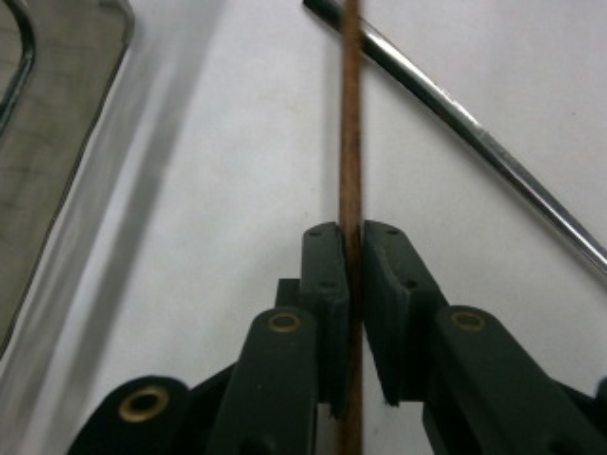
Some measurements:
### I need the actual distance from the spot at pixel (59, 69) to the chopstick near (348, 143), not the on-screen one. Round it. Reply in plain English.
Best guess: 8 cm.

### Find the distance between the spot at pixel (439, 279) and the spot at pixel (120, 230). Round it. Reply in plain English.
My estimate is 9 cm.

### In this picture, how far from the camera is the chopstick near (348, 143)? Round it. Reply in plain English.
12 cm, roughly.

### Depth estimate for the spot at pixel (48, 133), please. Round it. Reply in plain English.
Somewhere near 10 cm.

### The spot at pixel (59, 69) — depth? Round it. Reply in plain English.
The spot at pixel (59, 69) sits about 10 cm away.

